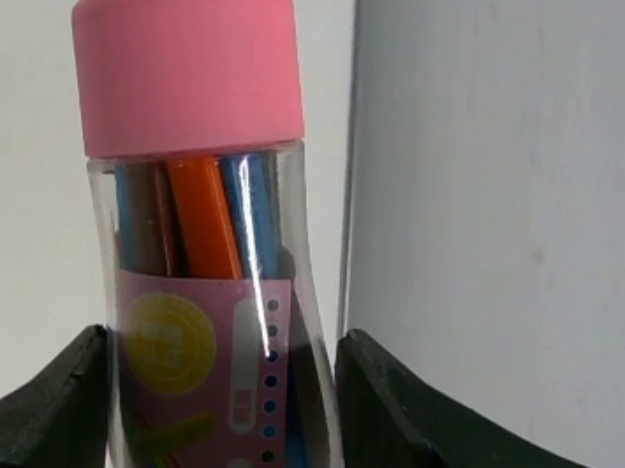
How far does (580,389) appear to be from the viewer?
557 millimetres

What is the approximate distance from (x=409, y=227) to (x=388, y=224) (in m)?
0.020

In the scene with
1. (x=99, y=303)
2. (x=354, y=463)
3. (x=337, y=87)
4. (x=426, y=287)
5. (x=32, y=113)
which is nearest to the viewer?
(x=354, y=463)

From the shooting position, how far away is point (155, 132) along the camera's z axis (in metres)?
0.114

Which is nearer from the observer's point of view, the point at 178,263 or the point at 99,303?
the point at 178,263

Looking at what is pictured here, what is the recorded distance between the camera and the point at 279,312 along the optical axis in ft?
0.401

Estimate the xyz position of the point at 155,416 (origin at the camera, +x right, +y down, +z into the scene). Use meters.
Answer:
(-0.028, 0.033, 0.121)

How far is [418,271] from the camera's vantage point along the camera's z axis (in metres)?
0.622

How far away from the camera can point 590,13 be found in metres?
0.558

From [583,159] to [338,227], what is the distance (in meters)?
0.195

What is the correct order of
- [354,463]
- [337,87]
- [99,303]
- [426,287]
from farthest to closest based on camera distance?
[426,287] → [337,87] → [99,303] → [354,463]

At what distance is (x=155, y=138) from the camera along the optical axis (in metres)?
0.114

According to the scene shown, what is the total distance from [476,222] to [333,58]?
183 mm

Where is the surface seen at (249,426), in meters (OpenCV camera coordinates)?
(-0.011, 0.034, 0.120)

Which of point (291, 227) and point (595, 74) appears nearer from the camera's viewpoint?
point (291, 227)

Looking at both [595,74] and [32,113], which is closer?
[32,113]

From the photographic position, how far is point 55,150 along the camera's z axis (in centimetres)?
32.0

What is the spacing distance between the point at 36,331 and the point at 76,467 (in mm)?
237

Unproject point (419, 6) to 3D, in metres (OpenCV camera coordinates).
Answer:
(0.093, -0.200, 0.625)

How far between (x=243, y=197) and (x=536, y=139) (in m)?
0.500

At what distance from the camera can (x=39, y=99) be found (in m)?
0.311

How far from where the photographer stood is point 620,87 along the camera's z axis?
548 millimetres

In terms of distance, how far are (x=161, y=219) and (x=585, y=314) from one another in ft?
1.646
